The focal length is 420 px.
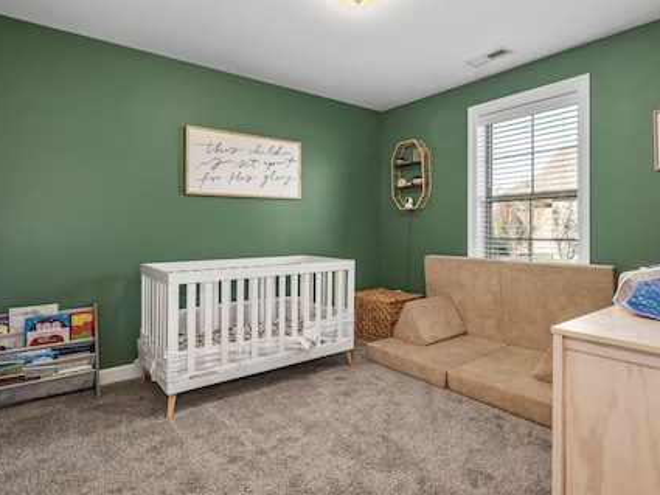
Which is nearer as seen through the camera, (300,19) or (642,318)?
(642,318)

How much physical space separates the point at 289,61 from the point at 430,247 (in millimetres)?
2086

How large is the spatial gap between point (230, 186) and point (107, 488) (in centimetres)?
223

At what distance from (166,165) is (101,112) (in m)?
0.53

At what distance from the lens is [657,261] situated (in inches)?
96.3

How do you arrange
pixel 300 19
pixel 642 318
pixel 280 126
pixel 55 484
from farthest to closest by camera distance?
pixel 280 126 → pixel 300 19 → pixel 55 484 → pixel 642 318

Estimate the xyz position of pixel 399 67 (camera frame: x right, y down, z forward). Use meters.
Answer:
(0.57, -1.45, 3.25)

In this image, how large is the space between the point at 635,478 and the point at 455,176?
298cm

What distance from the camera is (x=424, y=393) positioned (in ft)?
8.62

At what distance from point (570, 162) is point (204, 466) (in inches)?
118

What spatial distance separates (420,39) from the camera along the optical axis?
8.99 ft

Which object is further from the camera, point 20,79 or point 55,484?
point 20,79

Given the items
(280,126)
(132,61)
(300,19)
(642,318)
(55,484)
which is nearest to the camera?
(642,318)

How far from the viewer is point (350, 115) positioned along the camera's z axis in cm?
425

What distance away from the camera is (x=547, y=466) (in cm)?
180

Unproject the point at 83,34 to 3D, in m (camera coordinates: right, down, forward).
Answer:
(-1.62, -1.42, 2.85)

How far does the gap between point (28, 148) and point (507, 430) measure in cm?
326

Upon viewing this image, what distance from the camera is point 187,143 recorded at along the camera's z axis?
10.6ft

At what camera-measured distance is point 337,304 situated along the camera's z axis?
10.1ft

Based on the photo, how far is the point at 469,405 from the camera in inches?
95.5

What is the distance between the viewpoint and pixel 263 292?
2.75 m

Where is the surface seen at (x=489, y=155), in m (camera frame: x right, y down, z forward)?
(1.41, -0.81, 3.51)

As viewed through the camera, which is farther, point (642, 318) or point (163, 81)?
point (163, 81)
